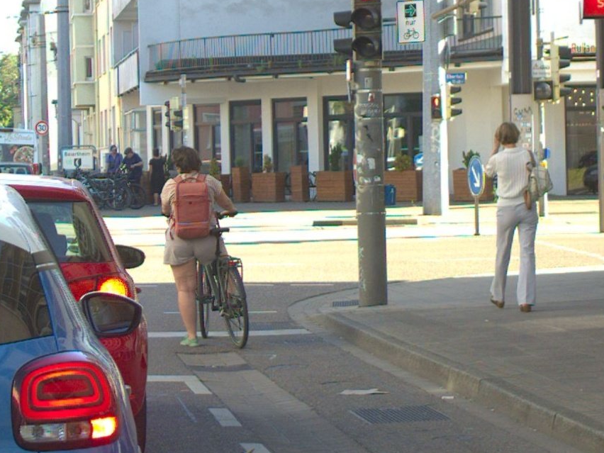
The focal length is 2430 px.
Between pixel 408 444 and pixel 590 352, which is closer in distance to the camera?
pixel 408 444

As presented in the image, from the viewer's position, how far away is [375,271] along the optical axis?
30120 mm

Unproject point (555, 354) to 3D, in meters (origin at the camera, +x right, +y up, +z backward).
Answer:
(1.74, -0.87, -16.85)

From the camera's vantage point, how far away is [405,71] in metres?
69.1

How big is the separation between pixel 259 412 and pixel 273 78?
5806 cm

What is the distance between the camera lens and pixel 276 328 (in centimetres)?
2162

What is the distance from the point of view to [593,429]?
12.8 m

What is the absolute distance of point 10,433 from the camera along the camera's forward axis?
5.68 metres

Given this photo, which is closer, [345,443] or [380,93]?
[345,443]

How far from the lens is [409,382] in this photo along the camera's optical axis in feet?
54.9

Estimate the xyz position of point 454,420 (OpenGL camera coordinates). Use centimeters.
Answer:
(88, -112, -1421)

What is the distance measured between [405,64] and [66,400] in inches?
2371

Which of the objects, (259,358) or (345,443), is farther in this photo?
(259,358)

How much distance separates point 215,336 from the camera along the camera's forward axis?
20.4m

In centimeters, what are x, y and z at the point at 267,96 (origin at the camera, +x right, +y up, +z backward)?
(-103, 392, -7350)

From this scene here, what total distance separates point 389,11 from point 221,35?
206 inches

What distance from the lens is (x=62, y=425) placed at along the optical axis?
5.66m

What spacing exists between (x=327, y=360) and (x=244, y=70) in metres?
50.8

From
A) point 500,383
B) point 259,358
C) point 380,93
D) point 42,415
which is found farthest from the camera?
point 380,93

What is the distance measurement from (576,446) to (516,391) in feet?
6.25

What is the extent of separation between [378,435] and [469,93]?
45.2 meters

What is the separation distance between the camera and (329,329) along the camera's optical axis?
2170cm

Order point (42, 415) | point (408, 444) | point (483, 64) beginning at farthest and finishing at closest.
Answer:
point (483, 64) > point (408, 444) > point (42, 415)
